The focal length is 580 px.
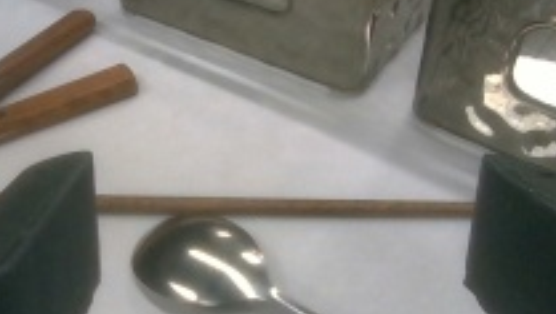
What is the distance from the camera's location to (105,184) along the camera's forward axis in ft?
0.754

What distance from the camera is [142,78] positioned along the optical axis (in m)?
0.275

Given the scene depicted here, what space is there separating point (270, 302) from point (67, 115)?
0.422 ft

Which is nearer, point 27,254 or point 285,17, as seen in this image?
point 27,254

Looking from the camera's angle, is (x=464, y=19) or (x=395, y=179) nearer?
(x=464, y=19)

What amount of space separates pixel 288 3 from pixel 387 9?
4.1 cm

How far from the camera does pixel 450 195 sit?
22.1 centimetres

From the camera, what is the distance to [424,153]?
236mm

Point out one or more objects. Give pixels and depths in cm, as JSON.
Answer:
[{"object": "spoon", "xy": [200, 262], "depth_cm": 20.3}]

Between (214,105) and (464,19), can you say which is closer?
(464,19)

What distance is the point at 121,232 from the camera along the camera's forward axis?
0.700ft

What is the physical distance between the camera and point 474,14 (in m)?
0.198

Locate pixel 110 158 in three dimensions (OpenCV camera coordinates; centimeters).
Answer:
(-7.1, 0.1, 24.0)

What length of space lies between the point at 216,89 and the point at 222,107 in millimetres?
13

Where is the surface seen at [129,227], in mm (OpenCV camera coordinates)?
(-57, 27, 215)

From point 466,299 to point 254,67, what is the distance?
0.142 metres

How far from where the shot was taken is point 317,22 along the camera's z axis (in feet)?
0.783

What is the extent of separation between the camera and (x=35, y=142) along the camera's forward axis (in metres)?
0.248
